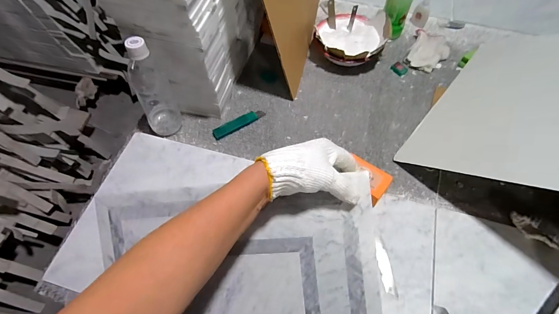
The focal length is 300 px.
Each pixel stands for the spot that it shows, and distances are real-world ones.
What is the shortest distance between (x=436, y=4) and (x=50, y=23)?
162.8 cm

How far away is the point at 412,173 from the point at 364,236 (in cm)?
26.2

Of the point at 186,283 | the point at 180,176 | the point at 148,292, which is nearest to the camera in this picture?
the point at 148,292

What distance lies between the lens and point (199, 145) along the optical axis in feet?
2.045

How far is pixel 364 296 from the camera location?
1.289 feet

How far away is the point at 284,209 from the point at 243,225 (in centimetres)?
9.2

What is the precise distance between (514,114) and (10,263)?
5.648ft

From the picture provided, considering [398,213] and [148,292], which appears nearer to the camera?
[148,292]

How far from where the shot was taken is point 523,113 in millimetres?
575

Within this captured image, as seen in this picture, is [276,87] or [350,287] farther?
[276,87]

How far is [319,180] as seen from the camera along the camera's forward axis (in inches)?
13.60

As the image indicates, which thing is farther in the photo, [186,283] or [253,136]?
[253,136]

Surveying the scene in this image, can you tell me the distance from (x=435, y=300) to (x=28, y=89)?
1387 millimetres

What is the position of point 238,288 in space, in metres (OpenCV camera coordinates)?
(-0.058, 0.186, 0.420)

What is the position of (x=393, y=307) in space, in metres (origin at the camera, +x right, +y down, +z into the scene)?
(0.177, 0.235, 0.464)

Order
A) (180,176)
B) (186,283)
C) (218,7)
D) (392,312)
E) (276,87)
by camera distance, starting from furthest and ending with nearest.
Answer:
(276,87), (180,176), (218,7), (392,312), (186,283)

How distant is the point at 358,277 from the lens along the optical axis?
15.45 inches

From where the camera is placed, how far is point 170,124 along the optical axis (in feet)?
2.071

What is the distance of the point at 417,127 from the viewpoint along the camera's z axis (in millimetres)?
651

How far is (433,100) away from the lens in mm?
693

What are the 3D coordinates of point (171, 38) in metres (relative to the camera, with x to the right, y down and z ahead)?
(-0.179, -0.197, 0.494)

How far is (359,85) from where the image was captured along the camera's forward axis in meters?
0.711

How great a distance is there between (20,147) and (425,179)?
4.598 ft
